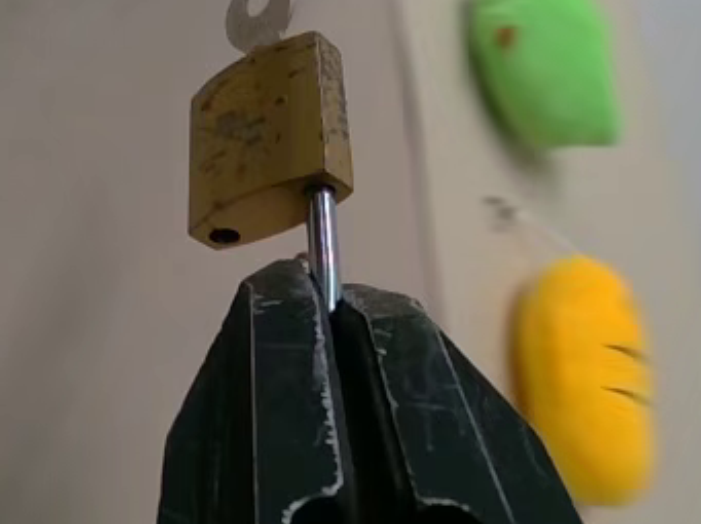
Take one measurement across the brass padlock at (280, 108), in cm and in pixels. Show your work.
Real size ≈ 2.2 cm
Endpoints: (192, 108), (344, 108)
Size in the image = 344 - 192 = 152 px
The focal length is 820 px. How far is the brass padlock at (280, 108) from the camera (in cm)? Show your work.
Depth = focal length × real size / size in the image = 820 × 2.2 / 152 = 11.9 cm
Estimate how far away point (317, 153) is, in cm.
10.5
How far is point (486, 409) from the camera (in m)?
0.07
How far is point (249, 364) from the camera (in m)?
0.07
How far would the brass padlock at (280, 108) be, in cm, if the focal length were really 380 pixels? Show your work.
Depth = focal length × real size / size in the image = 380 × 2.2 / 152 = 5.5 cm
